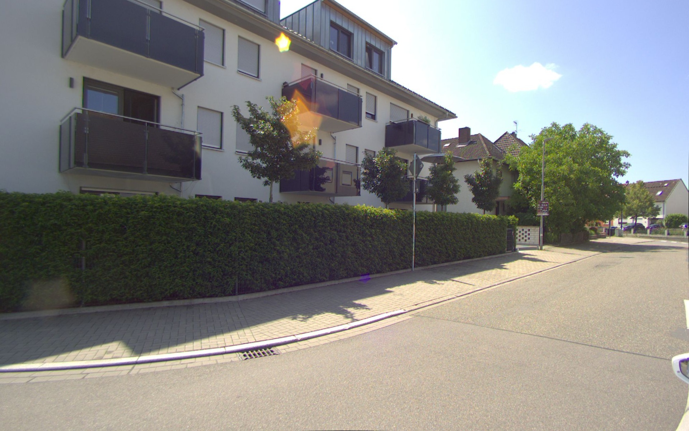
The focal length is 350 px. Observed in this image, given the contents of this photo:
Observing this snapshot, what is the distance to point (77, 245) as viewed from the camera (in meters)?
6.09

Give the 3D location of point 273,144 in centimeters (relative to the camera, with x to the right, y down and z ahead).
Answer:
(-182, -176, 879)

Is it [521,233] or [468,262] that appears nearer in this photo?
[468,262]

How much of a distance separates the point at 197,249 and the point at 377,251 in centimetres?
520

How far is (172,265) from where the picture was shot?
6556 millimetres

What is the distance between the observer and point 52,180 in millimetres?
8841

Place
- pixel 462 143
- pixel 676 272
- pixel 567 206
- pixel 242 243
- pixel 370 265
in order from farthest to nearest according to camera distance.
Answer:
pixel 462 143 > pixel 567 206 > pixel 676 272 > pixel 370 265 > pixel 242 243

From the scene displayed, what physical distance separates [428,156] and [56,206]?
17.5 m

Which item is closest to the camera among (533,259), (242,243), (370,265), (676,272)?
(242,243)

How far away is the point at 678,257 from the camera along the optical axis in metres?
15.7

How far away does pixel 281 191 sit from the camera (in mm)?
14014

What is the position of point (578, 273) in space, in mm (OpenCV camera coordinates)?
(7160, 1648, 10950)

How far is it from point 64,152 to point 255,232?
582cm

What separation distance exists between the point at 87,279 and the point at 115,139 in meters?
3.71

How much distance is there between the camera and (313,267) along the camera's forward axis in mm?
8556

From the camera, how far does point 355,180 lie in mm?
14509

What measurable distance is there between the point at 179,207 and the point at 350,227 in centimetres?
433

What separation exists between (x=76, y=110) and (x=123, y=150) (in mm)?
2131

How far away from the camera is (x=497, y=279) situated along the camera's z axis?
1006 centimetres

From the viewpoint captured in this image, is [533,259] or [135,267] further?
[533,259]

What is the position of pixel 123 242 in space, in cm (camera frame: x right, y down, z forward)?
(-398, 41, 630)

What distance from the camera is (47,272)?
5857 millimetres
